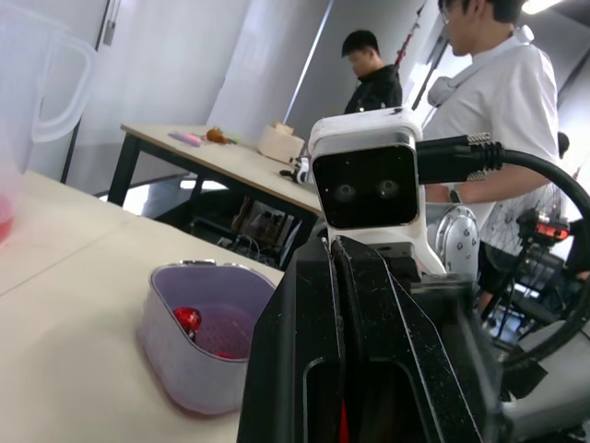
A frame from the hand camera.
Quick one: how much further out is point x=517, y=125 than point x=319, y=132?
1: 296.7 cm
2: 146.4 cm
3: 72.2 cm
3

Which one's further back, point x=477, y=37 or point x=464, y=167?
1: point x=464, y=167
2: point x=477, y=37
2

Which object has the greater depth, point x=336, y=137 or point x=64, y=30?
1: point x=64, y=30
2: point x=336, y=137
1

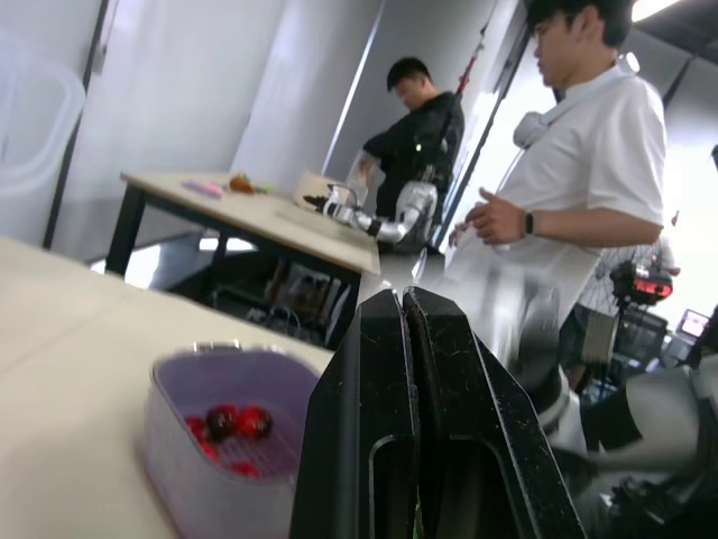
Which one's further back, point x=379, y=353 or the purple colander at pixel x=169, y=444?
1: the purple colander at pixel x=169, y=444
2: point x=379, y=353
1

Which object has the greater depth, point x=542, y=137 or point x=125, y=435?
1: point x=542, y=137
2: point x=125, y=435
1

